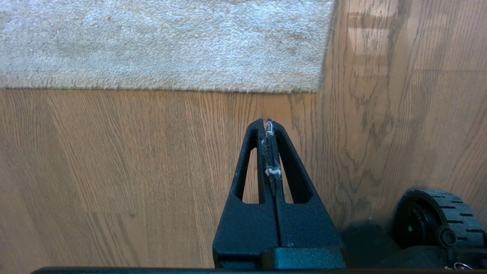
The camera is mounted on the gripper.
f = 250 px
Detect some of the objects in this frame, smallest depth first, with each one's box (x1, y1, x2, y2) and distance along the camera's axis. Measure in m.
beige rug: [0, 0, 336, 92]; 0.378 m
black rubber wheel: [391, 189, 484, 249]; 0.420 m

